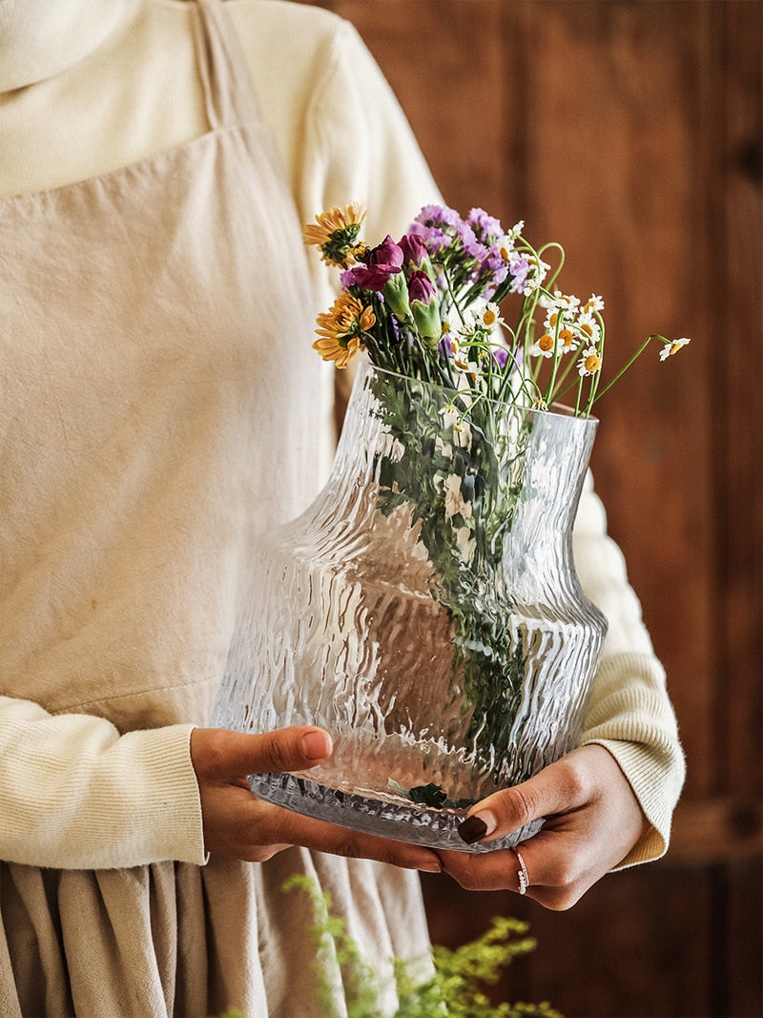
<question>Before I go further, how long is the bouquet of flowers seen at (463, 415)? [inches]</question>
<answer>~12.9 inches</answer>
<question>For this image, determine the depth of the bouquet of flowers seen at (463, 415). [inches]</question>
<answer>~34.7 inches</answer>
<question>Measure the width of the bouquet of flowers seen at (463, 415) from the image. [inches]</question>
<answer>~7.1 inches</answer>
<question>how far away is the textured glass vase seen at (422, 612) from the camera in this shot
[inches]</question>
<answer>~34.7 inches</answer>
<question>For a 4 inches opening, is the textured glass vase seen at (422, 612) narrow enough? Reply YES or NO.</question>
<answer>NO</answer>
